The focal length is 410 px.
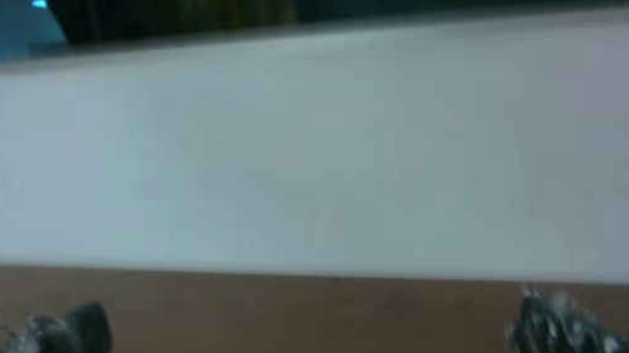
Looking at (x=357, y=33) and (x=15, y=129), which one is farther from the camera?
(x=15, y=129)

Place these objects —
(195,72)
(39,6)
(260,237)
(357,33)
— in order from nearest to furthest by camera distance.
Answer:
1. (357,33)
2. (195,72)
3. (260,237)
4. (39,6)

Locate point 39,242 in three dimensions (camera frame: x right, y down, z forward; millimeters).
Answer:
(-520, 125, 738)

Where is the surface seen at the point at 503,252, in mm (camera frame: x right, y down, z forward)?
(277, 112, 596)

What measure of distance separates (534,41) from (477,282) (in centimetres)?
33.4

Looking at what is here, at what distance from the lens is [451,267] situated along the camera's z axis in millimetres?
614

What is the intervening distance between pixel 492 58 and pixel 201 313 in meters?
0.518

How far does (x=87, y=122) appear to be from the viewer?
2.179ft

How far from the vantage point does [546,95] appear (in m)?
0.545

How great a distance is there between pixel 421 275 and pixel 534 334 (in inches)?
21.94

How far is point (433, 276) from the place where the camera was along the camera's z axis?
2.019 feet

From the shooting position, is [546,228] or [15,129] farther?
[15,129]

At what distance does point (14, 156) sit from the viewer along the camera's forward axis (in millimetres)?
704

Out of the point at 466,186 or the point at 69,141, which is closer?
the point at 466,186

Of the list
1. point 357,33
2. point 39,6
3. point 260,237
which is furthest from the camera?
point 39,6

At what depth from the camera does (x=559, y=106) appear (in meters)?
0.544

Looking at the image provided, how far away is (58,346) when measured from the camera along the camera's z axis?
0.073m

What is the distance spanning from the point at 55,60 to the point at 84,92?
7.8cm

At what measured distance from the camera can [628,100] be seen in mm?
531

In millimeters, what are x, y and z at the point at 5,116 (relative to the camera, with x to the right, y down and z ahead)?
(-540, -105, 689)

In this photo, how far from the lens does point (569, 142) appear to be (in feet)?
1.808

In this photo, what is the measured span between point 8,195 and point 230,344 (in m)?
0.559

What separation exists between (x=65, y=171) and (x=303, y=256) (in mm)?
444
